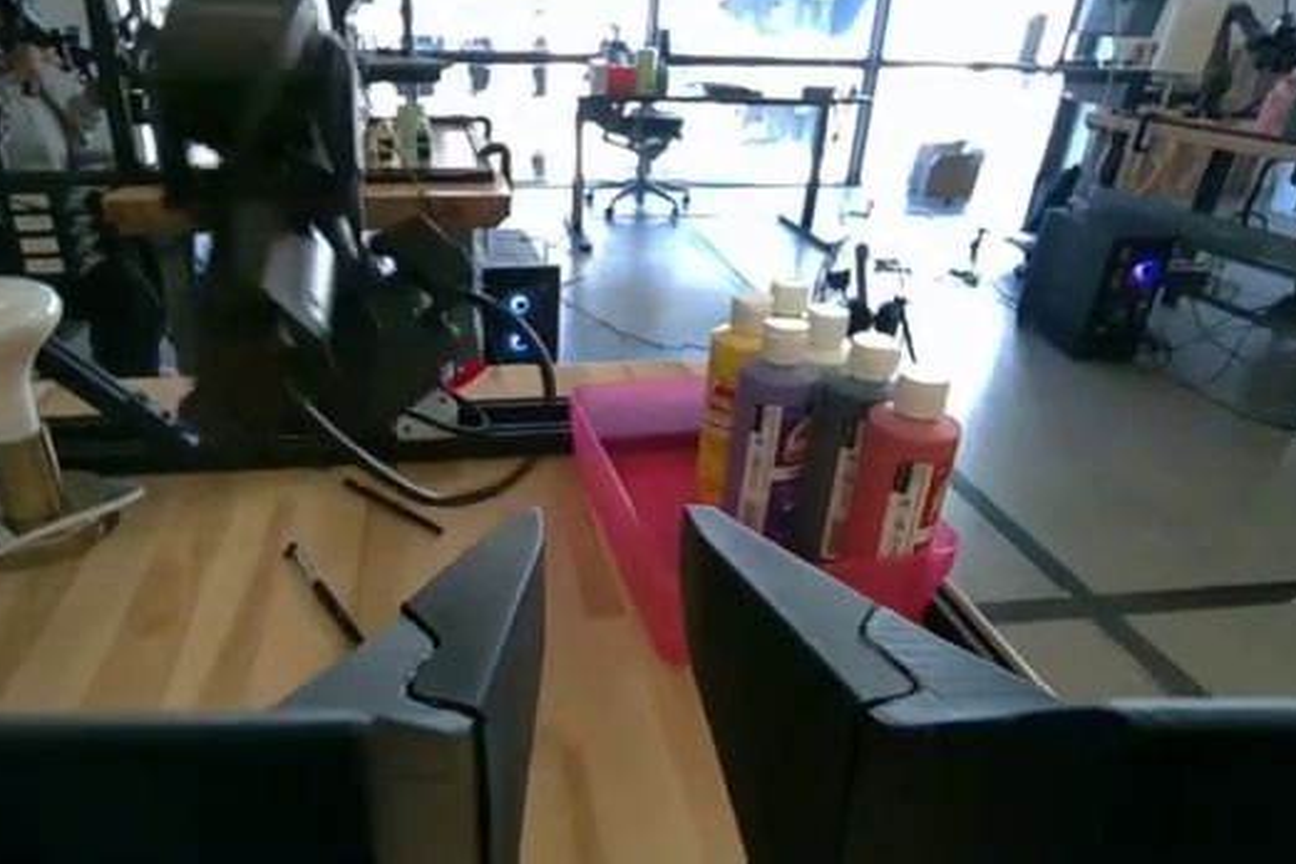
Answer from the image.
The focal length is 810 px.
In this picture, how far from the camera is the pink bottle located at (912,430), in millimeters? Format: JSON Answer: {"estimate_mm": 434}
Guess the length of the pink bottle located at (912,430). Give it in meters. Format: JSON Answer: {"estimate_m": 0.106}
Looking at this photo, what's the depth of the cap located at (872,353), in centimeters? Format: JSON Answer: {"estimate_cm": 47.3}
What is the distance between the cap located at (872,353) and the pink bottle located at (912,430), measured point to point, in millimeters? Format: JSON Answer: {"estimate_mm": 60}
